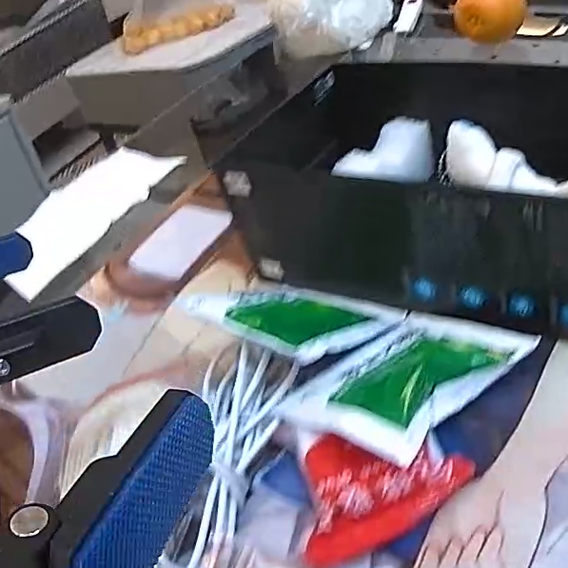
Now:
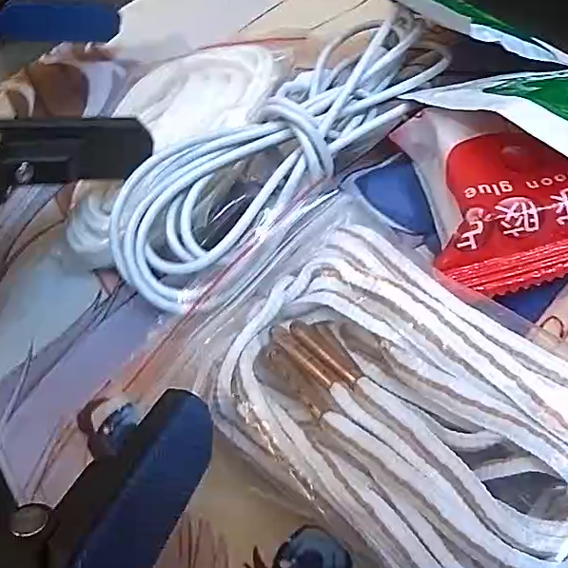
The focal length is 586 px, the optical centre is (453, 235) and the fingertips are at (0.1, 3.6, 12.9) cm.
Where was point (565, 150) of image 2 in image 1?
[388, 452]
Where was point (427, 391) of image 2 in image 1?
out of view
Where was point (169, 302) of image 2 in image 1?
out of view
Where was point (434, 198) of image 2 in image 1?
[312, 487]
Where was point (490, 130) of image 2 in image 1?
[334, 435]
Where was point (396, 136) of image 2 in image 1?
[276, 437]
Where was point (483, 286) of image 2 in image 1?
[367, 545]
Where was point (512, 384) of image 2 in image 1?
out of view
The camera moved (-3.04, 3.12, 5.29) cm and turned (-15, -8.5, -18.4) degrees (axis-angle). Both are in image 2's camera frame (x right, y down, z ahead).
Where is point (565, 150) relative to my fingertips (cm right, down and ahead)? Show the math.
Match in image 1: (388, 452)
Lens distortion: significant, but it mostly cancels in the depth
Corrected for the turn = (388, 452) rotated by (15, 8.5, 18.4) degrees = (438, 275)
Disparity in x = 438 - 565 = -127 px
Pixels from centre = 438 - 453 = -15 px
Depth = (focal length * move right - pixels from centre * move ahead) / disparity = (586 * (-3.04) - (-15) * 5.29) / (-127) = (-1781.44 - (-79.35)) / (-127) = -1702.09 / (-127) = 13.4 cm
Right of the camera = (x - centre x) * depth / focal length = (565 - 453) * 13.4 / 586 = 2.6 cm
Down from the camera = (y - centre y) * depth / focal length = (150 - 235) * 13.4 / 586 = -1.9 cm
Offset = (right, down, depth) - fingertips = (2.6, -1.9, 13.4) - (0.1, 3.6, 12.9) = (2.5, -5.5, 0.5) cm
Is that point where the fingertips would close? no
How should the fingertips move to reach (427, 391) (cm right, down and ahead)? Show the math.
Match in image 1: out of view, so can't triangulate
Depth by eye: about 11.2 cm
Right of the camera = (x - centre x) * depth / focal length = (427 - 453) * 11.2 / 586 = -0.5 cm
Down from the camera = (y - centre y) * depth / focal length = (391 - 235) * 11.2 / 586 = 3.0 cm
Offset = (right, down, depth) - fingertips = (-0.5, 3.0, 11.2) - (0.1, 3.6, 12.9) = (-0.6, -0.6, -1.7) cm
Is that point where the fingertips would close? yes
